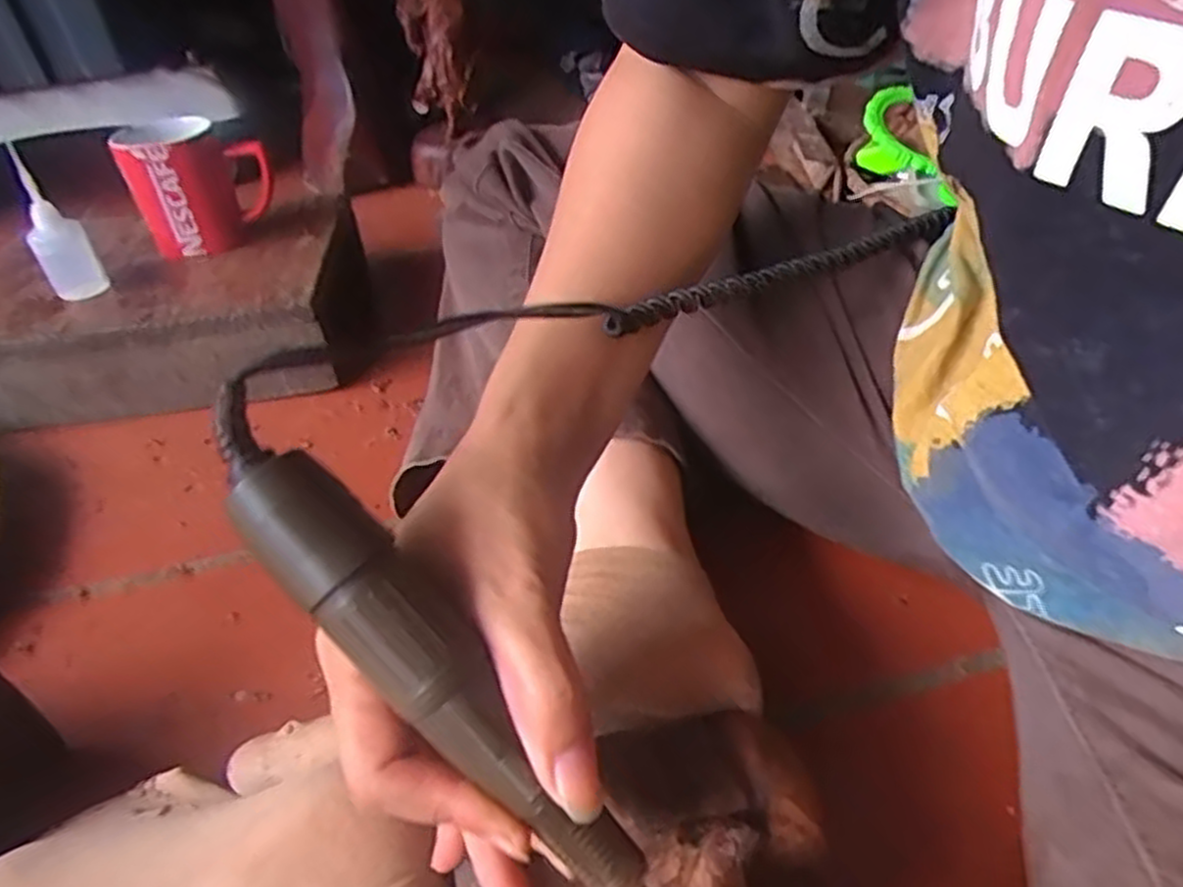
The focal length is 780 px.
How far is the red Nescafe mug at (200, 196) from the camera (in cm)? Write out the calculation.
Endpoints: (117, 168), (271, 168)
Real size: about 12.4 cm
Size in pixels = 271 - 117 = 154 px
Depth = focal length * real size / size in pixels = 780 * 12.4 / 154 = 62.8 cm
